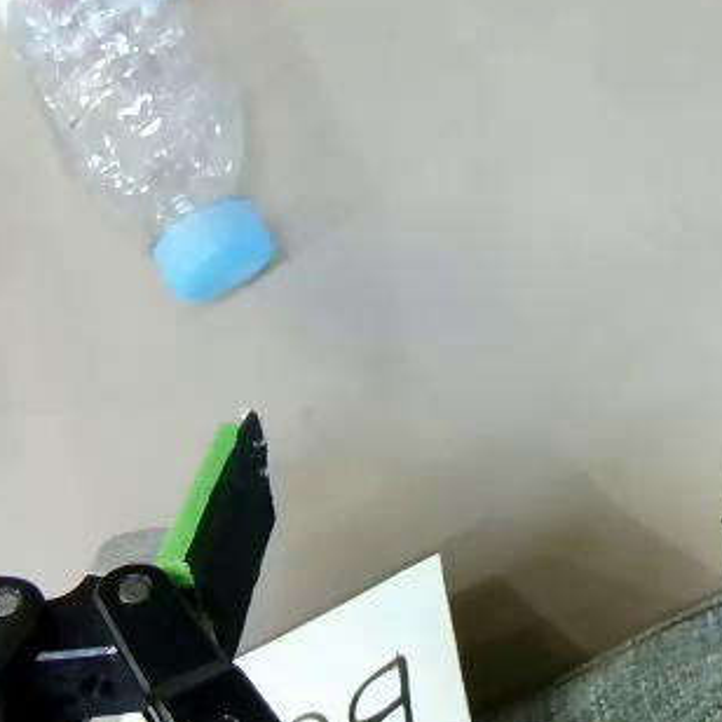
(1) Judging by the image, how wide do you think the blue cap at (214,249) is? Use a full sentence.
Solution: The estimated width of the blue cap at (214,249) is 3.2 cm.
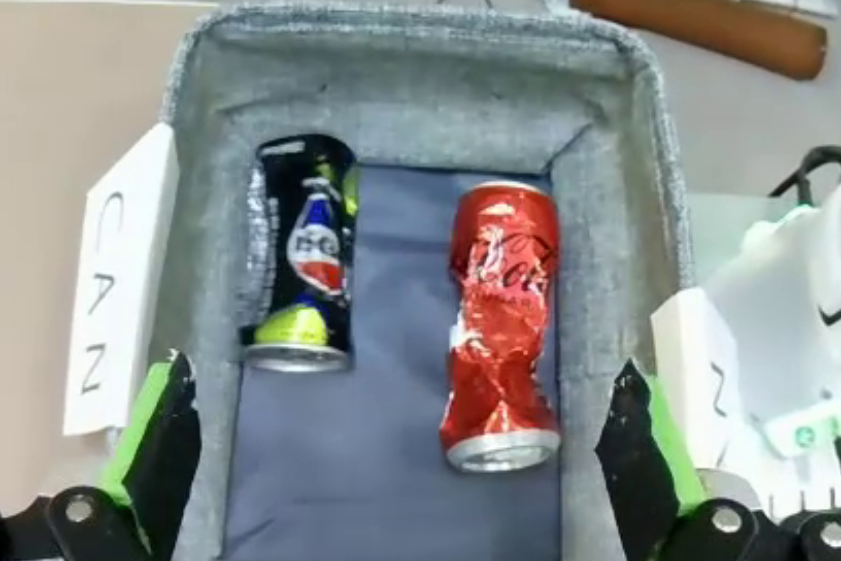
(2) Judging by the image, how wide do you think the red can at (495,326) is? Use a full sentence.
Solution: The estimated width of the red can at (495,326) is 4.4 cm.
